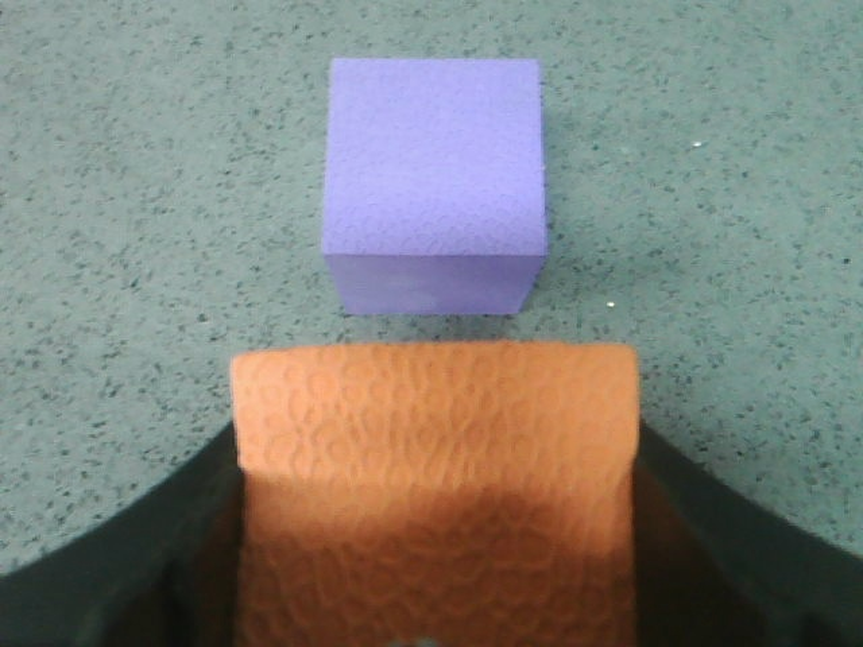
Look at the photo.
In reality, the purple cube is 0.059 metres wide.
Measured from the camera, the purple cube is 0.179 metres away.
